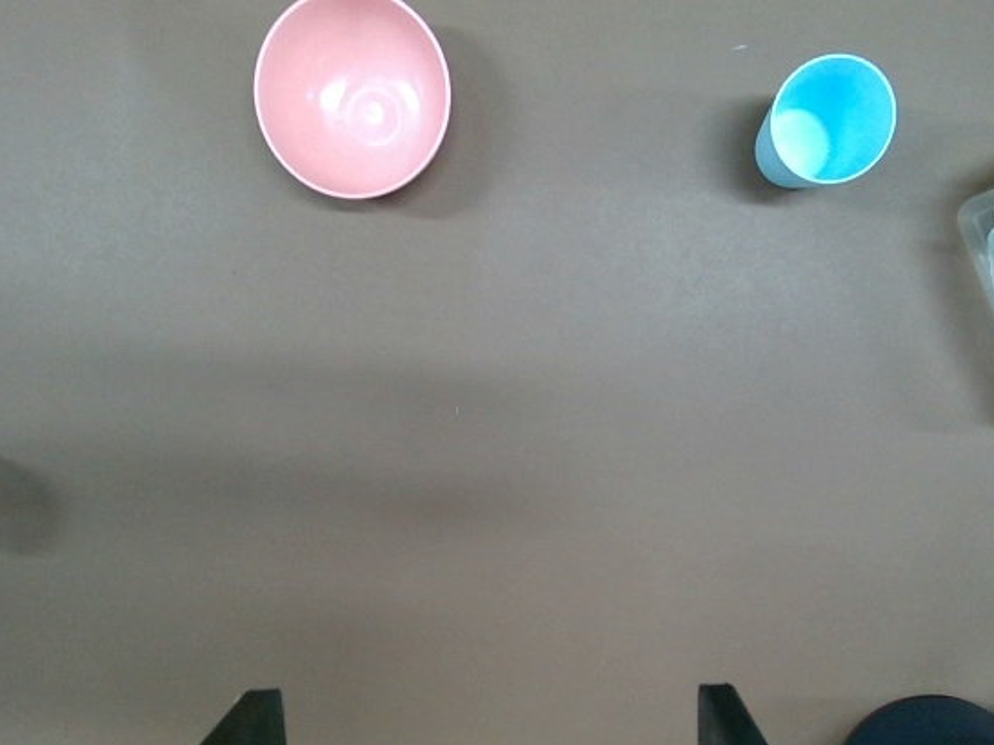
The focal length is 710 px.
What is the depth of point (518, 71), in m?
0.508
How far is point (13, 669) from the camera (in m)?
0.624
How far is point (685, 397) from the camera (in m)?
0.546
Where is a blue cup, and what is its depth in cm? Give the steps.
Location: (829, 126)
Endpoints: (825, 55), (825, 184)
Span in the image = 184 - 55 = 129 px
Real span ≈ 8.7 cm
Distance = focal length · real span / span in the image = 710 · 8.7 / 129 = 47.9 cm
